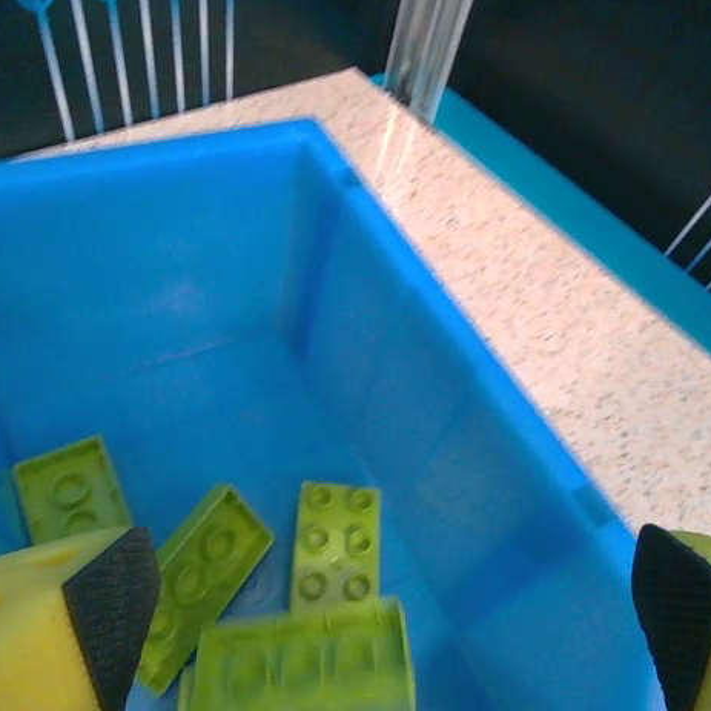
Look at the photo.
Turn the picture a full 360 degrees. Is the lime-green brick near [337, 533] now to the right or left of the green brick near [68, 487]?
right

Which direction, right or left from the camera's perspective, does the lime-green brick near [337, 533] travel if someone pushes it directly toward the green brick near [68, 487]?
left

Would the centre of the photo get closer to the shallow blue plastic tray near [208, 303] if the shallow blue plastic tray near [208, 303] were nudged slightly leftward?
no

